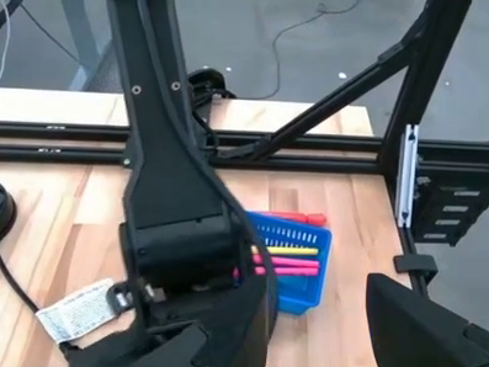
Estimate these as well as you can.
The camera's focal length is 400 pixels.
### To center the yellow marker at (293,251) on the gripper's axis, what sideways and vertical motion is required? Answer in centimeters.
0.1 centimeters to the right and 15.9 centimeters down

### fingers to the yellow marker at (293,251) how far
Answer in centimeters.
~42.3 centimeters

